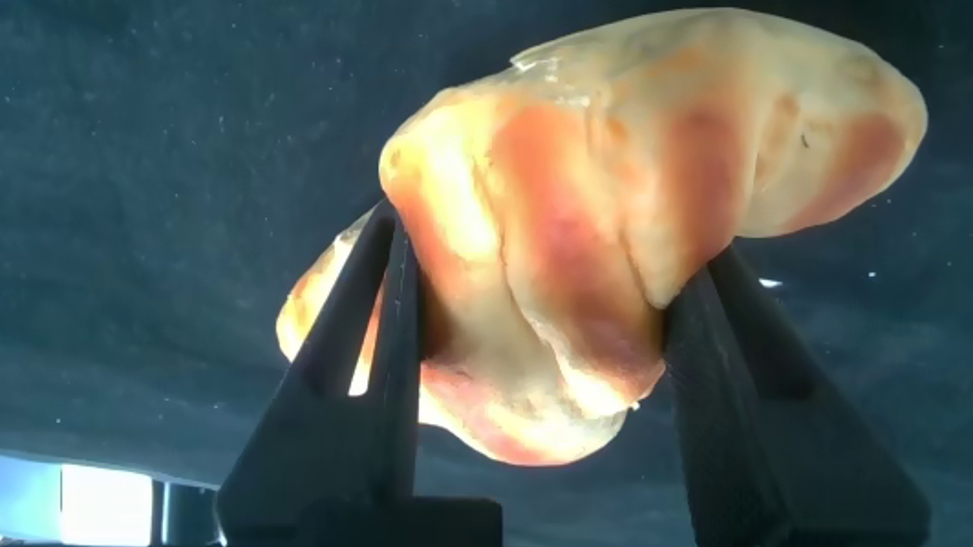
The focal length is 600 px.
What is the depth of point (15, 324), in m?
0.187
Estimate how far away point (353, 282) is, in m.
0.112
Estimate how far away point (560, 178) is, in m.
0.100
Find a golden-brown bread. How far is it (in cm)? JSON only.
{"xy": [681, 130], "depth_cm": 9.6}
